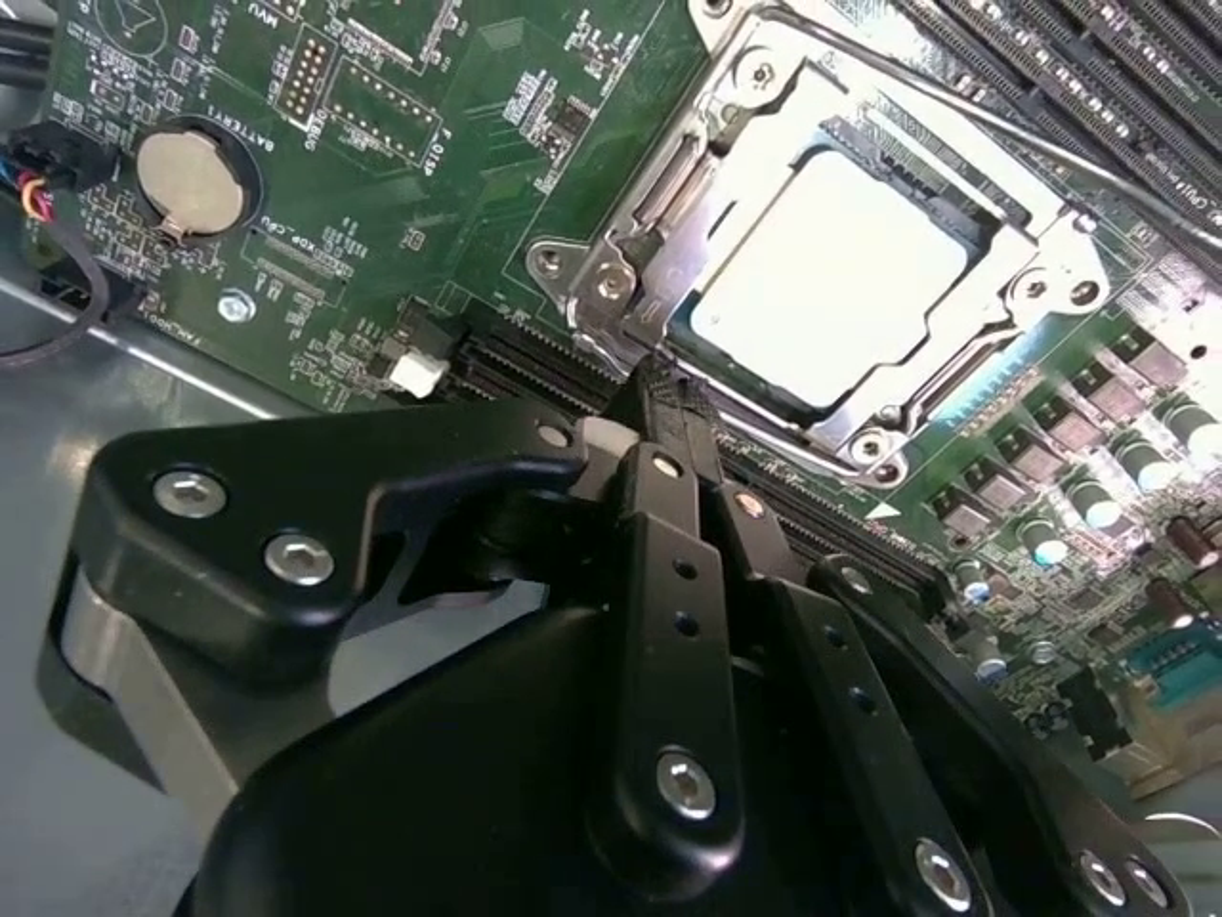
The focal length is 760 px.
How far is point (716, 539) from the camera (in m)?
0.116
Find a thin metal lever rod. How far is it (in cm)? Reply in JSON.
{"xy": [1091, 167], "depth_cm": 13.8}
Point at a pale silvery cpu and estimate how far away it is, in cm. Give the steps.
Location: (842, 277)
Edge pixels: (764, 378), (904, 199)
Size in the image = √((904 - 764)² + (378 - 199)²) = 227 px
Real size ≈ 4.3 cm
Distance from the camera = focal length × real size / size in the image = 760 × 4.3 / 227 = 14.4 cm
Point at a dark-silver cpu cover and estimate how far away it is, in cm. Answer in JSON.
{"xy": [991, 211], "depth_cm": 14.1}
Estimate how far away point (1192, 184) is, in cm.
13.9
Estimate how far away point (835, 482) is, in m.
0.184
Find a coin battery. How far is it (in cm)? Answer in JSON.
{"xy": [189, 182], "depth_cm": 14.3}
